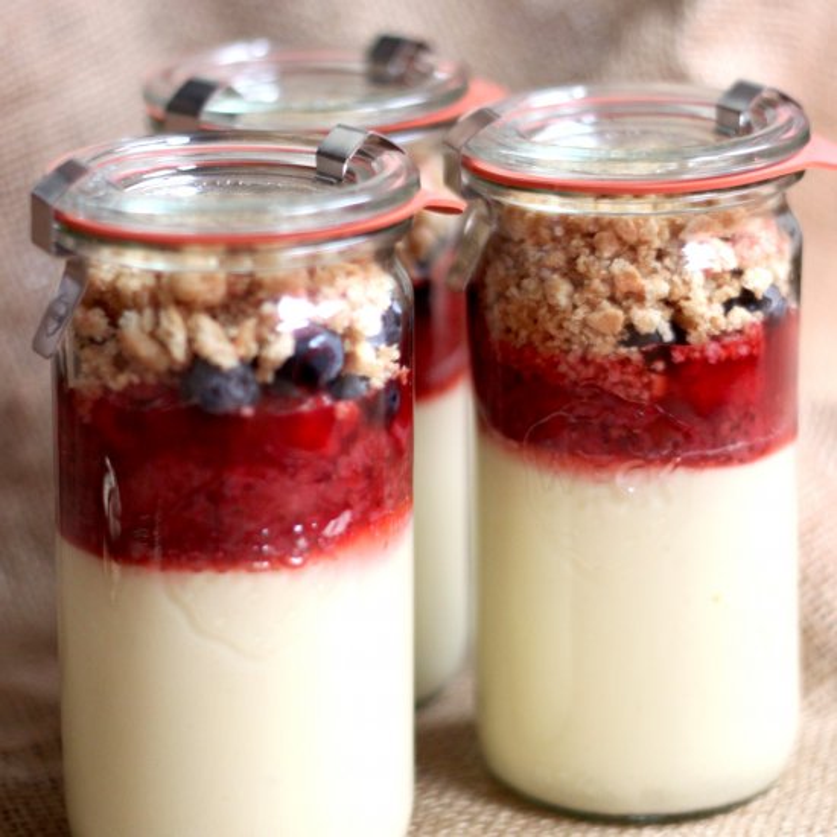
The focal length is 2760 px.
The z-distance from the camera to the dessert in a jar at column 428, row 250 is 605 millimetres.
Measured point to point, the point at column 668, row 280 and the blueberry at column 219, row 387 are 92 millimetres apart.
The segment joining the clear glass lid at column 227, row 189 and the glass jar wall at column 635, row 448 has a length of 94 millimetres.
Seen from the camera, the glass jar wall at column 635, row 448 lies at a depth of 538 millimetres.
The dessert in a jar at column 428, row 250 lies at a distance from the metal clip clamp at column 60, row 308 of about 125 millimetres.
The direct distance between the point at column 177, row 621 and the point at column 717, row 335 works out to 117 millimetres.
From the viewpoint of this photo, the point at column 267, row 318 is 490 millimetres away.
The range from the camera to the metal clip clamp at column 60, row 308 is 501 millimetres.
